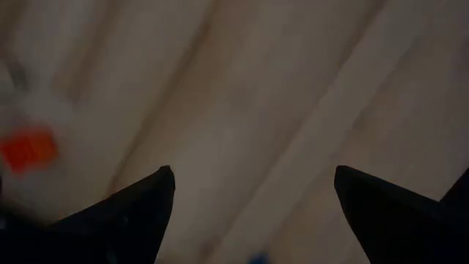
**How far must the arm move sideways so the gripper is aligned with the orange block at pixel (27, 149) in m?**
0.205 to the left

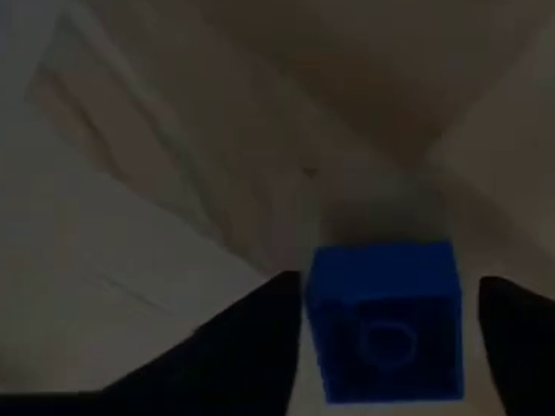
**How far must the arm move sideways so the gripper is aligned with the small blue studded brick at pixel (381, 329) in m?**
0.003 to the left

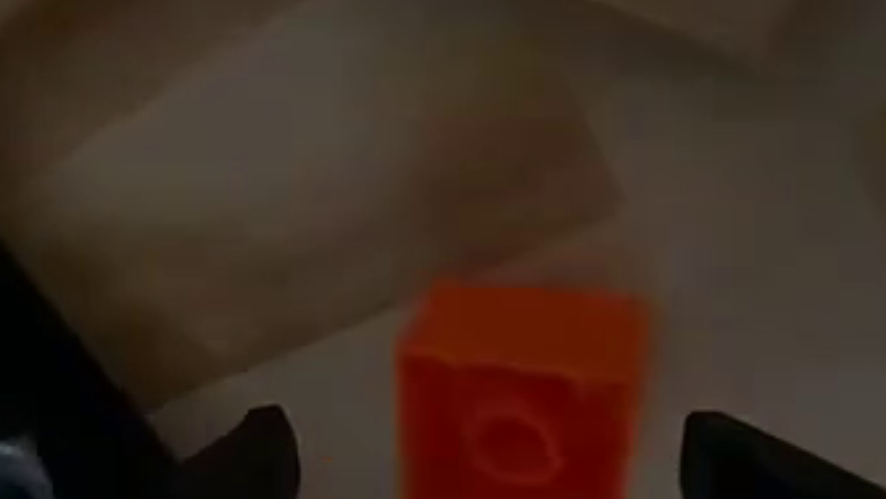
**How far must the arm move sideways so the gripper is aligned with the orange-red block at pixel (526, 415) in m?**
0.003 to the right

